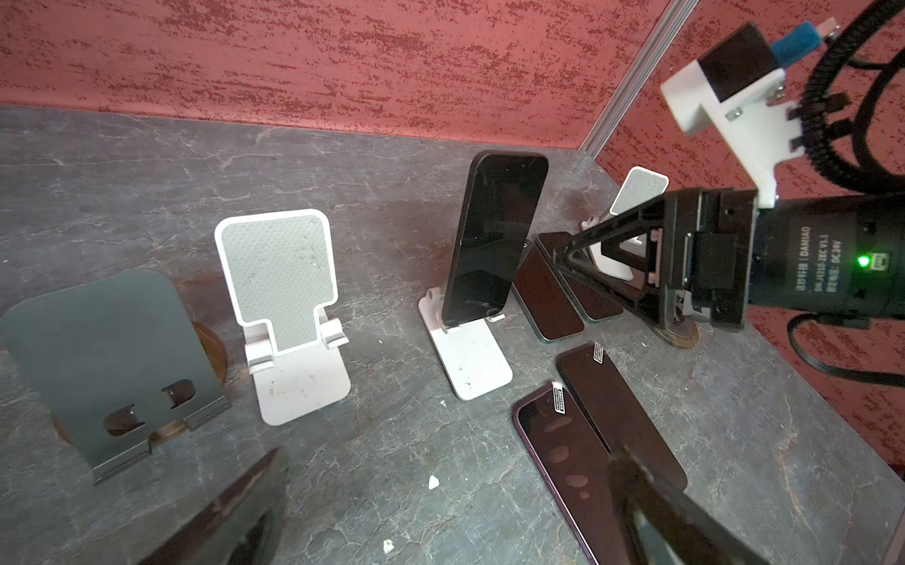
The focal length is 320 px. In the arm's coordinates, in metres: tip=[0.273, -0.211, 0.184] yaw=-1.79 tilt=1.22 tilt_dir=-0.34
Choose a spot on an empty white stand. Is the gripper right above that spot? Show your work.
Empty white stand: at (279, 288)
Spot straight below the gripper: (370, 537)
Gap right in the image ≈ -0.089 m
Gap up in the image ≈ 0.119 m
Image right, in the arm's axes = (cos(yaw), sin(yaw)) = (cos(-1.79), sin(-1.79)) = (-0.217, -0.976)
Image up, in the arm's axes = (-sin(yaw), cos(yaw)) = (0.976, -0.217)
Move = gap right · image right + gap up · image up = -0.089 · (-0.217, -0.976) + 0.119 · (0.976, -0.217) = (0.135, 0.061) m
Target = tip + move = (0.273, -0.211) + (0.135, 0.061) = (0.408, -0.150) m
Length of the move = √(0.135² + 0.061²) = 0.148 m
Lined up (within 0.02 m)? 0.148 ≥ 0.02, so no
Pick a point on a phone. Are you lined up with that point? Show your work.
Phone: at (495, 240)
Spot straight below the gripper: (370, 537)
Gap right in the image ≈ 0.061 m
Gap up in the image ≈ 0.173 m
Image right, in the arm's axes = (cos(yaw), sin(yaw)) = (cos(-1.79), sin(-1.79)) = (-0.217, -0.976)
Image up, in the arm's axes = (-sin(yaw), cos(yaw)) = (0.976, -0.217)
Move = gap right · image right + gap up · image up = 0.061 · (-0.217, -0.976) + 0.173 · (0.976, -0.217) = (0.156, -0.097) m
Target = tip + move = (0.273, -0.211) + (0.156, -0.097) = (0.429, -0.308) m
Length of the move = √(0.156² + (-0.097)²) = 0.184 m
Lined up (within 0.02 m)? 0.184 ≥ 0.02, so no
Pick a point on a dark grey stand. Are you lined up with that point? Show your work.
Dark grey stand: at (107, 361)
Spot straight below the gripper: (370, 537)
Gap right in the image ≈ -0.164 m
Gap up in the image ≈ 0.067 m
Image right, in the arm's axes = (cos(yaw), sin(yaw)) = (cos(-1.79), sin(-1.79)) = (-0.217, -0.976)
Image up, in the arm's axes = (-sin(yaw), cos(yaw)) = (0.976, -0.217)
Move = gap right · image right + gap up · image up = -0.164 · (-0.217, -0.976) + 0.067 · (0.976, -0.217) = (0.101, 0.146) m
Target = tip + move = (0.273, -0.211) + (0.101, 0.146) = (0.374, -0.065) m
Length of the move = √(0.101² + 0.146²) = 0.178 m
Lined up (within 0.02 m)? 0.178 ≥ 0.02, so no
